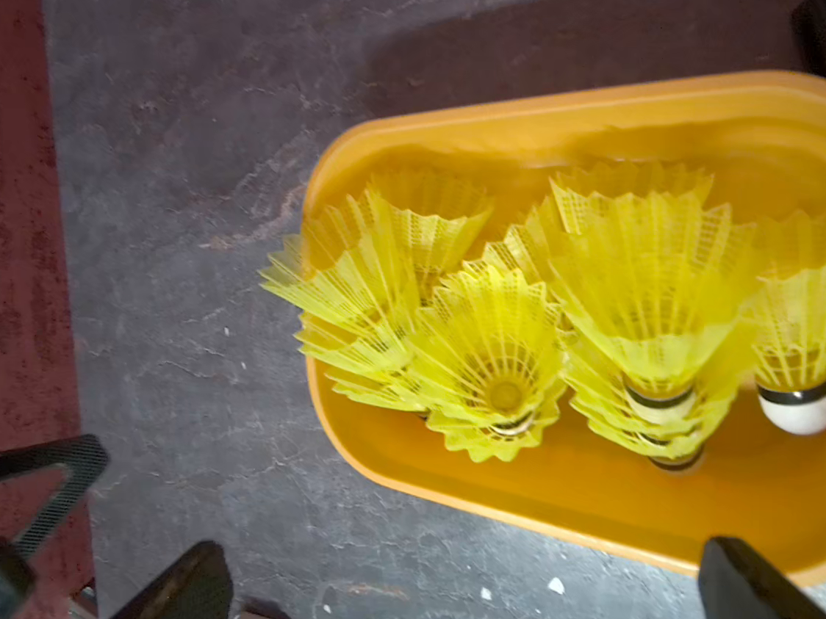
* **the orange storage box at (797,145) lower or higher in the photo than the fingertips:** higher
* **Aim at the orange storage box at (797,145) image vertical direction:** up
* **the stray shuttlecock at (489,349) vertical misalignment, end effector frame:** down: 3 centimetres
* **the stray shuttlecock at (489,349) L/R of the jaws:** right
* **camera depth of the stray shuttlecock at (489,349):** 22 centimetres
